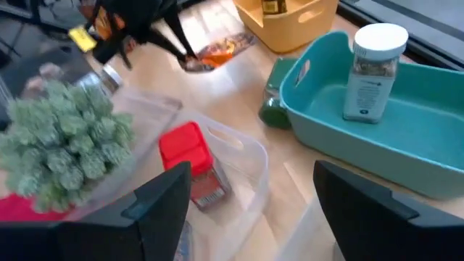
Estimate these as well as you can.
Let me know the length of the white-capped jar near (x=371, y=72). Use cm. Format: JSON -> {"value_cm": 11.2}
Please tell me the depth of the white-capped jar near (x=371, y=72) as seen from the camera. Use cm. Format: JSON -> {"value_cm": 24.0}
